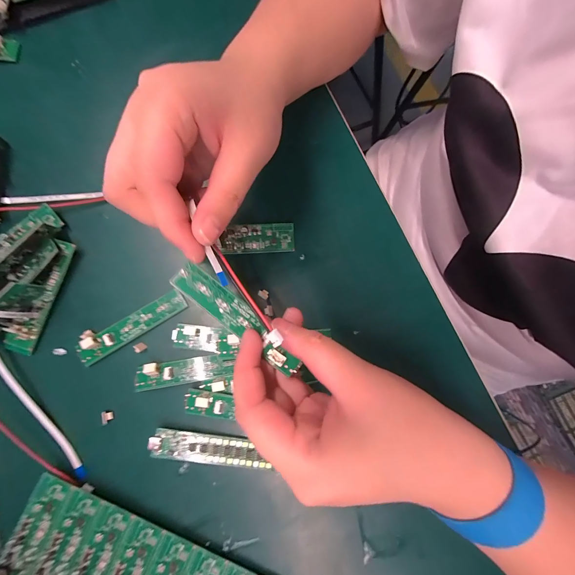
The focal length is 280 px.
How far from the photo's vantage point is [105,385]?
0.206m

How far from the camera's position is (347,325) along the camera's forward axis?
216 millimetres

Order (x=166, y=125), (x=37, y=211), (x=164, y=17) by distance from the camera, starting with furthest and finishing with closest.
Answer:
(x=164, y=17) > (x=37, y=211) > (x=166, y=125)

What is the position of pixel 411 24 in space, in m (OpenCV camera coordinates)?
(0.103, -0.219, 0.234)

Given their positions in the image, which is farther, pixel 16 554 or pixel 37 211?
pixel 37 211

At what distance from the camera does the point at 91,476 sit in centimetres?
19.2

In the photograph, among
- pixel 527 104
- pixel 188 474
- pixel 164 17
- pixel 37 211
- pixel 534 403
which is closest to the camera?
pixel 527 104

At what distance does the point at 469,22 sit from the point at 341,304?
19.8 centimetres

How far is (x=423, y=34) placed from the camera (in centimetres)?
24.1

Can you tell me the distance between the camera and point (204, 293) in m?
0.156

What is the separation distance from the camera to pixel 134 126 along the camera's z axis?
0.123 meters

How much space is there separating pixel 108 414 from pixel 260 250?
16.1 cm

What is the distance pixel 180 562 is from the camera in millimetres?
176

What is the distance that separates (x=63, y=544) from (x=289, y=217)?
270 mm

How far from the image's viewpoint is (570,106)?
0.151 m

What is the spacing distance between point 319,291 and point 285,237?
5.0cm

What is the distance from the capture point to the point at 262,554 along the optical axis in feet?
0.604

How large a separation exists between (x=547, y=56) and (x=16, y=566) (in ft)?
1.402

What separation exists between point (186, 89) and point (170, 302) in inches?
5.65

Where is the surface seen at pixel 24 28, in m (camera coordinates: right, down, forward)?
(-0.249, -0.244, 0.265)

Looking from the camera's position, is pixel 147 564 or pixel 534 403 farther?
pixel 534 403

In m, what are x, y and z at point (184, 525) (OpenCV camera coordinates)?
(-0.068, 0.159, 0.187)

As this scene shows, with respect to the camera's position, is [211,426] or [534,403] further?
[534,403]
